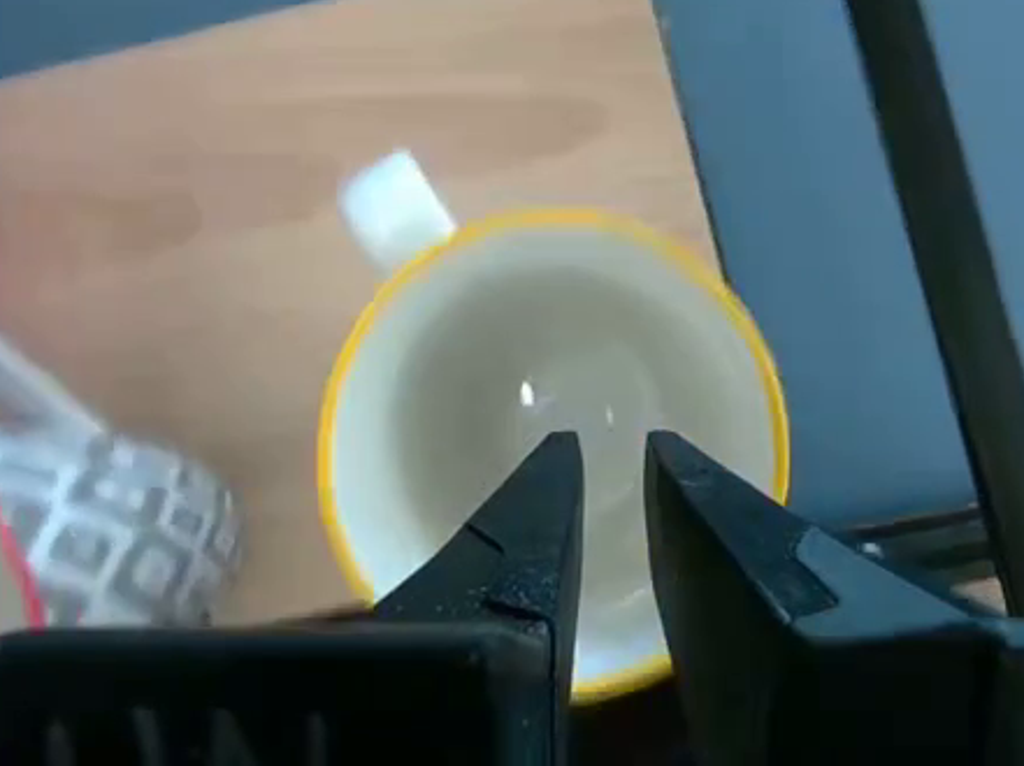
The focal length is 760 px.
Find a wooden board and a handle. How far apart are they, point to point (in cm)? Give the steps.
Wooden board: pixel (112, 182), depth ≈ 24.4 cm
Handle: pixel (398, 217), depth ≈ 24.4 cm
Difference across the image ≈ 9.4 cm
Depth difference = 24.4 - 24.4 = 0.0 cm
Distance = √(difference across the image² + depth difference²) = √(9.4² + 0.0²) = 9.4 cm
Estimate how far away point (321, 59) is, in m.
0.25
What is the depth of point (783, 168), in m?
0.29
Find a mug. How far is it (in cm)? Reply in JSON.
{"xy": [119, 511], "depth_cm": 18.6}
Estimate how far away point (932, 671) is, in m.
0.04
